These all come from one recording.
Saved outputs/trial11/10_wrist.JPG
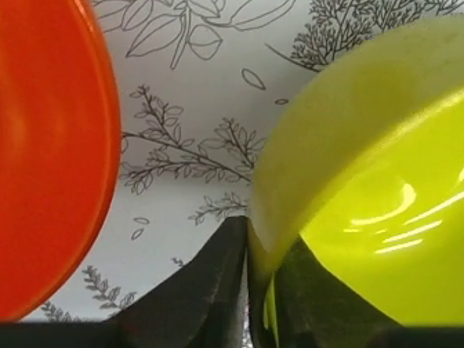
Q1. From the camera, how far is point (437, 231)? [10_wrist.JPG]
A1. Point (437, 231) has a depth from the camera of 6.9 in.

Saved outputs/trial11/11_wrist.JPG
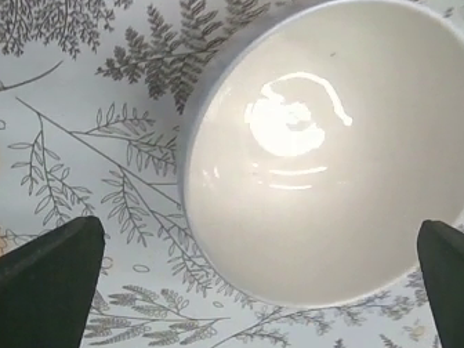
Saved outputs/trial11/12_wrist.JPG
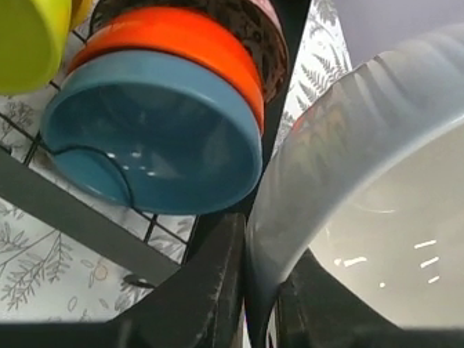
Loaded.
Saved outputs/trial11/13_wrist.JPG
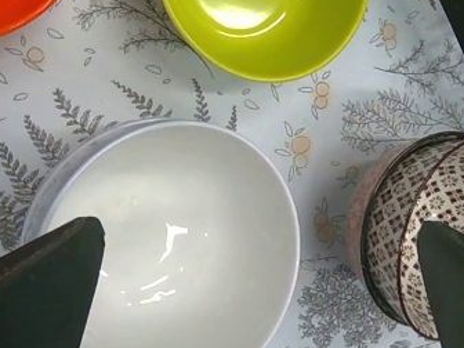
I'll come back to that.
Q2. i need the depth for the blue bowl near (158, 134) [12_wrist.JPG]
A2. The blue bowl near (158, 134) sits 12.3 in from the camera.

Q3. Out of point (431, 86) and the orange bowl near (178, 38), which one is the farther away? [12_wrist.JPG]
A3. Measured from the camera, the farther of point (431, 86) and the orange bowl near (178, 38) is the orange bowl near (178, 38).

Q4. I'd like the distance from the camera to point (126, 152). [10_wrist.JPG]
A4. Along the camera's viewing axis, point (126, 152) is 6.5 in out.

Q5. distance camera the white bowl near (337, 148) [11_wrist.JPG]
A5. The depth of the white bowl near (337, 148) is 9.7 in.

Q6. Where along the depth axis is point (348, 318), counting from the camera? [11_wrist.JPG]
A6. The photo places point (348, 318) at a depth of 12.2 in.

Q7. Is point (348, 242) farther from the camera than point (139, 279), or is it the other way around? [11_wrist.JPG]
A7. Of point (348, 242) and point (139, 279), the one sitting further away is point (139, 279).

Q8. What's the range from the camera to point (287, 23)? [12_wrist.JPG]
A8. The camera is separated from point (287, 23) by 17.3 in.

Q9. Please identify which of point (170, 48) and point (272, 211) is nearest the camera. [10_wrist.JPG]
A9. Looking at point (170, 48) and point (272, 211), the camera sits closer to point (272, 211).

